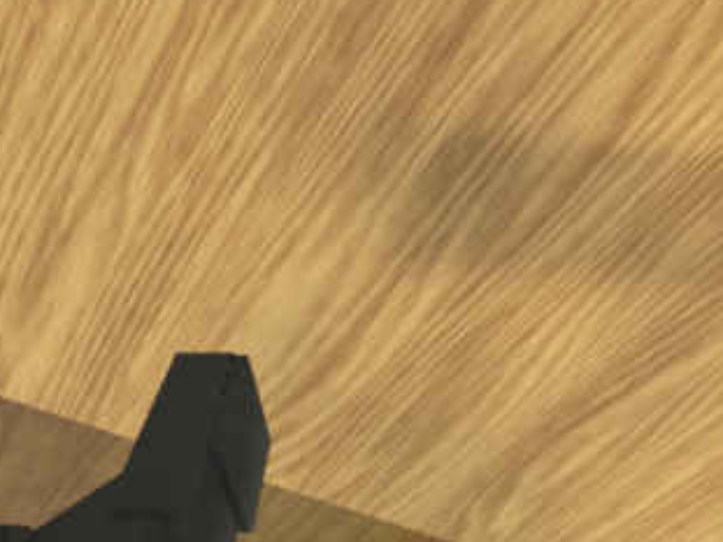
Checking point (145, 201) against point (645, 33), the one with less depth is point (645, 33).
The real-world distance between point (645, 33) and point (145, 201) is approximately 12.7cm.
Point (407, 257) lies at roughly 26.9cm from the camera.
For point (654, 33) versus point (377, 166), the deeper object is point (377, 166).
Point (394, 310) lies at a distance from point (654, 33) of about 10.7cm.
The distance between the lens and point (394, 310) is 28.4cm.
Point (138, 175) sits 25.8cm from the camera.
